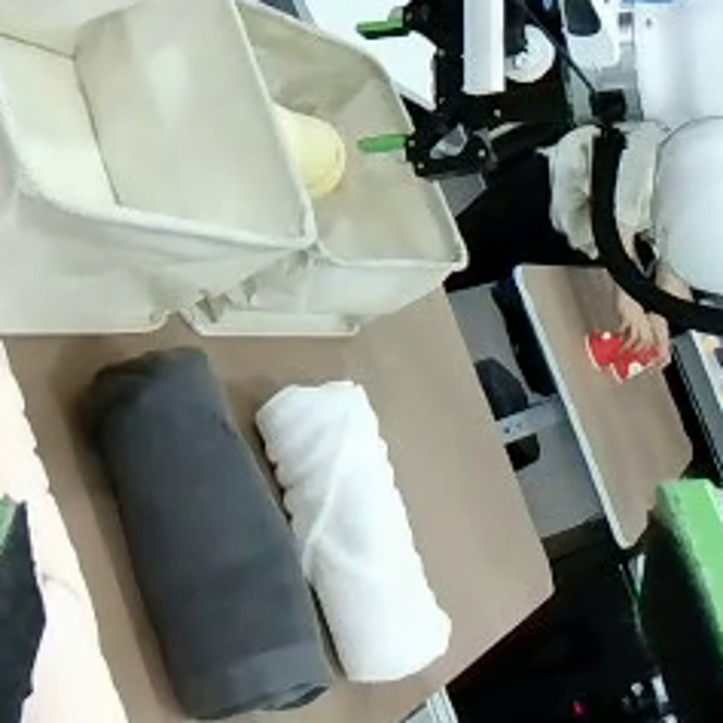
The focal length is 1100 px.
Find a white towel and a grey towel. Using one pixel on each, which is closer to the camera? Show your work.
White towel: pixel (318, 428), depth ≈ 73.5 cm
Grey towel: pixel (212, 544), depth ≈ 56.4 cm
Compare the depths: 56.4 < 73.5
Closer: grey towel
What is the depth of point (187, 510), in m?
0.569
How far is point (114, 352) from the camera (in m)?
0.669
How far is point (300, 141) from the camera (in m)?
0.928
